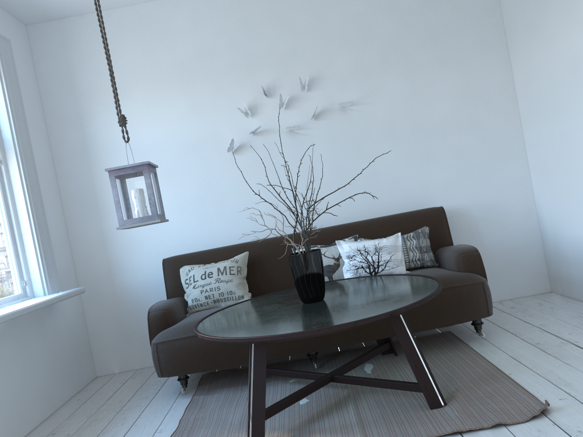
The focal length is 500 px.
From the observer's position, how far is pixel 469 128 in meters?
3.94

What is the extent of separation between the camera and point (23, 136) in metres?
3.44

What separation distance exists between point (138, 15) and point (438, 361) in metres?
3.32

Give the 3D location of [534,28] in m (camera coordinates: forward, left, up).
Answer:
(3.49, -1.68, 1.38)

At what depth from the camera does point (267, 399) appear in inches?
108

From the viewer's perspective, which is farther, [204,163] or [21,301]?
[204,163]

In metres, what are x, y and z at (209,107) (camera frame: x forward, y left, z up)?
(3.95, 0.64, 0.94)

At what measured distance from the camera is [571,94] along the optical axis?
10.5 ft

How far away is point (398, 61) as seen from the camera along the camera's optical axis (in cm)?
393

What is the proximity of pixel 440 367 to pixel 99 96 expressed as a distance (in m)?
3.16

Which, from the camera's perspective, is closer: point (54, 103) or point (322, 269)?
point (322, 269)

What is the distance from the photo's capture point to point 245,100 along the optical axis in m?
3.94

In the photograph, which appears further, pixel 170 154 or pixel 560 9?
pixel 170 154

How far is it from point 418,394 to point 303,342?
2.56ft

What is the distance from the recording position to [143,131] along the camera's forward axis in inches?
156

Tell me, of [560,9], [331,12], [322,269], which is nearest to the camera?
[322,269]

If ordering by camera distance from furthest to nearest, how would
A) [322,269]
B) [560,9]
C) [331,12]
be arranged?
1. [331,12]
2. [560,9]
3. [322,269]

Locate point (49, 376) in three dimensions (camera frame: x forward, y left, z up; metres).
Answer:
(3.32, 1.59, -0.98)

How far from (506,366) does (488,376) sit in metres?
0.17

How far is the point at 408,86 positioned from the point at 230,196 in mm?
1632

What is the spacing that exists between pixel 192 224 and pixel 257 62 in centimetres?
136

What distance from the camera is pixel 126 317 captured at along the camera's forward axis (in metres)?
3.99

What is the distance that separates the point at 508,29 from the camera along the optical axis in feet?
12.7
